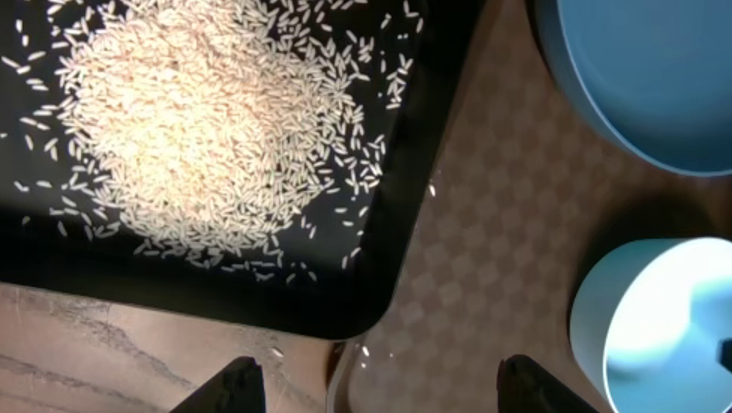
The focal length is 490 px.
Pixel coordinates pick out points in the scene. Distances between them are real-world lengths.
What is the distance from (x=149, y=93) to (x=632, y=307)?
307mm

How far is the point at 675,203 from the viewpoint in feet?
1.02

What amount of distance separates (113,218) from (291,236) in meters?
0.08

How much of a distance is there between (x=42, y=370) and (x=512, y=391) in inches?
9.19

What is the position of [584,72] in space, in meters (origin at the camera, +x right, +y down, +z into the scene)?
(0.124, -0.076, 0.273)

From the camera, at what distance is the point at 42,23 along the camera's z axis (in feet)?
0.68

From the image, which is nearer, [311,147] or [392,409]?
[311,147]

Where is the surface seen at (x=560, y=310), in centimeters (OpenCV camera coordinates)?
(12.1, 6.5, 30.0)

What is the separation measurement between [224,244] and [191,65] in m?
0.09

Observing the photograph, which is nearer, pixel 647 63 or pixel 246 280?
pixel 246 280

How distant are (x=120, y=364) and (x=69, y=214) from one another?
77 millimetres

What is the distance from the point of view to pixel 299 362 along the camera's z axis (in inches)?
10.32

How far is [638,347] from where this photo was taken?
0.32 meters

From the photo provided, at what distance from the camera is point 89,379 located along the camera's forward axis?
9.32 inches

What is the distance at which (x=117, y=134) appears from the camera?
0.22 meters

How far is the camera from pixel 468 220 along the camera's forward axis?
0.899 ft

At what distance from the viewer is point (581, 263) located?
29.9 cm

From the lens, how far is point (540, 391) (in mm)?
75

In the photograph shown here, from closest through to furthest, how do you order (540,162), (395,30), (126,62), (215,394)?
1. (215,394)
2. (126,62)
3. (395,30)
4. (540,162)

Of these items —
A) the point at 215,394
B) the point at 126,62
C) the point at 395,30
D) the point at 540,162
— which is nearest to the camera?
the point at 215,394

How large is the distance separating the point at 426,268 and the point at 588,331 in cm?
10.5

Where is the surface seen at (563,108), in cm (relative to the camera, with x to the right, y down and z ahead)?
(11.4, -5.6, 27.9)
